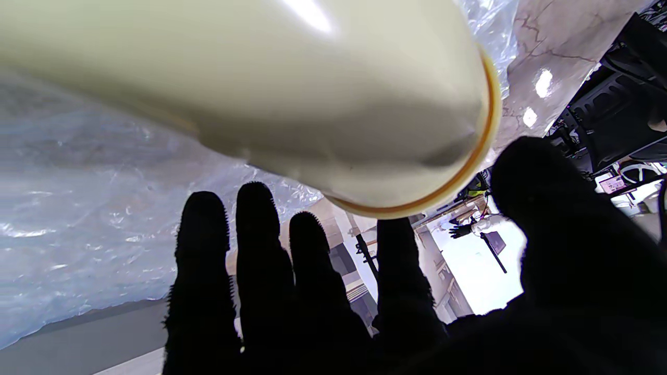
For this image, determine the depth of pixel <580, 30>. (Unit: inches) 9.4
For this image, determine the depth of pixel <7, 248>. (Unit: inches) 7.0
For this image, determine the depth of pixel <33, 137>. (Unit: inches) 4.6
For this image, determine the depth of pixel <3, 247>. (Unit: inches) 6.9
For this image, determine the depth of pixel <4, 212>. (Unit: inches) 5.8
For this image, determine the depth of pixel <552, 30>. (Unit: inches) 8.7
